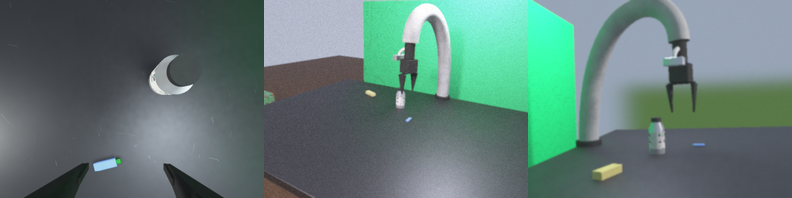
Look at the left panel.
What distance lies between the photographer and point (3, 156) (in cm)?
24.7

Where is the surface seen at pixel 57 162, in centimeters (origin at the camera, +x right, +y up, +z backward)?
(-11.8, -10.1, -24.8)

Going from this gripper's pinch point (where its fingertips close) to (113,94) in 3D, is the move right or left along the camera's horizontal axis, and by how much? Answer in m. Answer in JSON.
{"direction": "left", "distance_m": 0.024}

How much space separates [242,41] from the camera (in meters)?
0.248

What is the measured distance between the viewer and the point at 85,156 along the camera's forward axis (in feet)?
0.815

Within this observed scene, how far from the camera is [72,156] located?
248 mm

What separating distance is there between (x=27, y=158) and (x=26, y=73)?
135mm

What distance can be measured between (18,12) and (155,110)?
0.262 meters

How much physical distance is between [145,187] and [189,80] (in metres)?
0.192

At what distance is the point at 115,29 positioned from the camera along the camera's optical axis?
0.246 metres

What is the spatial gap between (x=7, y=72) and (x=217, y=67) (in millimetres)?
329

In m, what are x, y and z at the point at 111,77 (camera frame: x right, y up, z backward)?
(-0.032, 0.034, -0.247)

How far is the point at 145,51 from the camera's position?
247 millimetres

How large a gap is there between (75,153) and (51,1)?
0.240 m

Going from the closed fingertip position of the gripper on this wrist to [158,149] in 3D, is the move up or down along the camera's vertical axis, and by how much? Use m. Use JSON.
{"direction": "down", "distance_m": 0.021}

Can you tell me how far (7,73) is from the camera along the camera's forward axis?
245 millimetres

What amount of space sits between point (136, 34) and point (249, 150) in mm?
257

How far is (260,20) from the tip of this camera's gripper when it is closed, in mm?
298

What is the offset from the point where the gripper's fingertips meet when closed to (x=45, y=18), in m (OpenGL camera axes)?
(-0.130, 0.184, -0.107)

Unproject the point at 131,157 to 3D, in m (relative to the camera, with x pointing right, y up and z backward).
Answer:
(-0.001, -0.092, -0.249)

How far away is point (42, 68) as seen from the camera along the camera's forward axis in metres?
0.245

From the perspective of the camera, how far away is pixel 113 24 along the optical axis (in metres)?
0.245
